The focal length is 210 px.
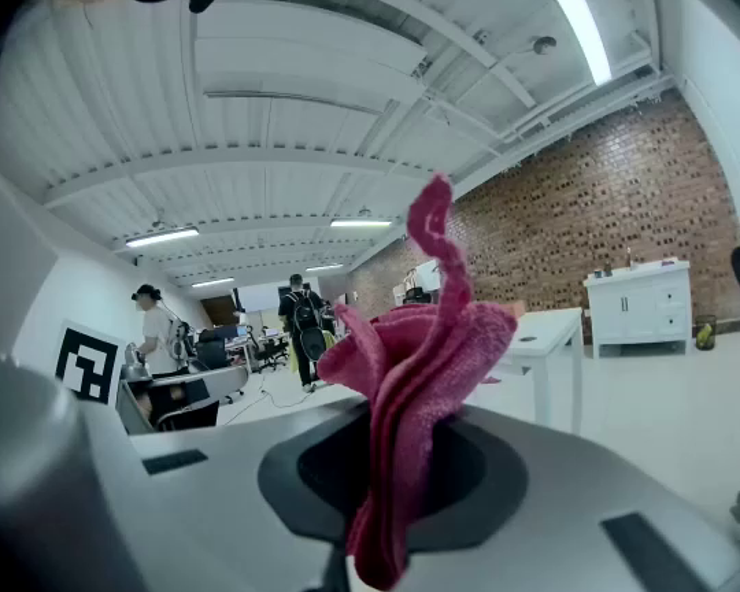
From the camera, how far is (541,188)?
1.820 meters

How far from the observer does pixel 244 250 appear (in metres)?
4.577

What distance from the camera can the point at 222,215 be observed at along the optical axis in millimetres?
2976

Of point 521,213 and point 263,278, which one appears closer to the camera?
point 521,213

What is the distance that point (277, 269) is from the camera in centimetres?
605.2

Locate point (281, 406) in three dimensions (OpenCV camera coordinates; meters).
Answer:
(-1.147, 1.396, 2.397)

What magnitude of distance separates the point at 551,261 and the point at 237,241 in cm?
550.3

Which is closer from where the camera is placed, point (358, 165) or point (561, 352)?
point (561, 352)

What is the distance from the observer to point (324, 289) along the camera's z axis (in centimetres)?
644.9

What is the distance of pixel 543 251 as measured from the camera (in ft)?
6.507

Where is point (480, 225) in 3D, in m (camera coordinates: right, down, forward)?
(1.641, -1.069, 2.741)

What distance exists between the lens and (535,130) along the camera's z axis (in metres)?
1.632

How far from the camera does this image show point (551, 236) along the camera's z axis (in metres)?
1.853

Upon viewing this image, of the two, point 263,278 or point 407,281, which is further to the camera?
point 263,278

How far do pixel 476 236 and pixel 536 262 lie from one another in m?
1.015

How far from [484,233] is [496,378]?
2060mm

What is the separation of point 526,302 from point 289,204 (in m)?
3.891

